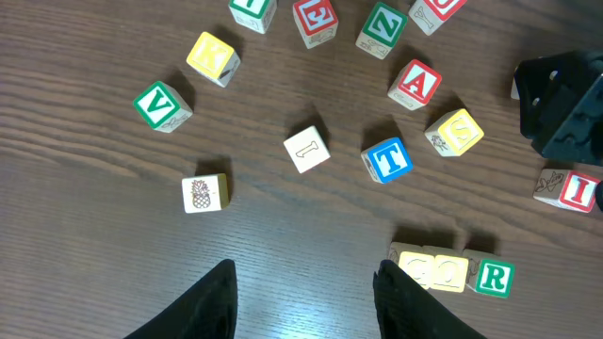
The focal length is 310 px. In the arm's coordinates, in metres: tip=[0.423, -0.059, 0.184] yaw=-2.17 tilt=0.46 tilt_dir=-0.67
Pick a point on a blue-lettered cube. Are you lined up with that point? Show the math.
Blue-lettered cube: at (386, 158)
Going straight down, the gripper lands at: (294, 205)
Offset right in the picture ≈ 0.077 m
Offset up in the picture ≈ 0.044 m
Picture right, in the arm's axes = (cos(yaw), sin(yaw)) = (cos(-2.17), sin(-2.17)) = (-0.564, -0.826)
Picture up, in the arm's axes = (-sin(yaw), cos(yaw)) = (0.826, -0.564)
Move = offset right × picture right + offset up × picture up = 0.077 × (-0.564, -0.826) + 0.044 × (0.826, -0.564) = (-0.007, -0.088) m
New position = tip + move = (0.423, -0.059) + (-0.007, -0.088) = (0.416, -0.147) m
Length of the move = √((-0.007)² + (-0.088)²) = 0.088 m
Lined up (within 0.02 m)? 0.088 ≥ 0.02, so no
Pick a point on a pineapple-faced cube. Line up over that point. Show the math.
Pineapple-faced cube: at (203, 188)
Going straight down, the gripper lands at: (294, 205)
Offset right in the picture ≈ -0.076 m
Offset up in the picture ≈ 0.017 m
Picture right, in the arm's axes = (cos(yaw), sin(yaw)) = (cos(-2.17), sin(-2.17)) = (-0.564, -0.826)
Picture up, in the arm's axes = (-sin(yaw), cos(yaw)) = (0.826, -0.564)
Move = offset right × picture right + offset up × picture up = -0.076 × (-0.564, -0.826) + 0.017 × (0.826, -0.564) = (0.057, 0.053) m
New position = tip + move = (0.423, -0.059) + (0.057, 0.053) = (0.480, -0.006) m
Length of the move = √(0.057² + 0.053²) = 0.078 m
Lined up to begin with (within 0.02 m)? 0.078 ≥ 0.02, so no
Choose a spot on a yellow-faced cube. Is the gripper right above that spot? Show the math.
Yellow-faced cube: at (455, 133)
Going straight down, the gripper lands at: (294, 205)
Offset right in the picture ≈ 0.134 m
Offset up in the picture ≈ 0.066 m
Picture right, in the arm's axes = (cos(yaw), sin(yaw)) = (cos(-2.17), sin(-2.17)) = (-0.564, -0.826)
Picture up, in the arm's axes = (-sin(yaw), cos(yaw)) = (0.826, -0.564)
Move = offset right × picture right + offset up × picture up = 0.134 × (-0.564, -0.826) + 0.066 × (0.826, -0.564) = (-0.021, -0.148) m
New position = tip + move = (0.423, -0.059) + (-0.021, -0.148) = (0.402, -0.207) m
Length of the move = √((-0.021)² + (-0.148)²) = 0.149 m
Lined up (within 0.02 m)? 0.149 ≥ 0.02, so no
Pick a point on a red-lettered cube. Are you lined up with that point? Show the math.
Red-lettered cube: at (417, 81)
Going straight down, the gripper lands at: (294, 205)
Offset right in the picture ≈ 0.102 m
Offset up in the picture ≈ 0.108 m
Picture right, in the arm's axes = (cos(yaw), sin(yaw)) = (cos(-2.17), sin(-2.17)) = (-0.564, -0.826)
Picture up, in the arm's axes = (-sin(yaw), cos(yaw)) = (0.826, -0.564)
Move = offset right × picture right + offset up × picture up = 0.102 × (-0.564, -0.826) + 0.108 × (0.826, -0.564) = (0.032, -0.145) m
New position = tip + move = (0.423, -0.059) + (0.032, -0.145) = (0.455, -0.204) m
Length of the move = √(0.032² + (-0.145)²) = 0.148 m
Lined up (within 0.02 m)? 0.148 ≥ 0.02, so no
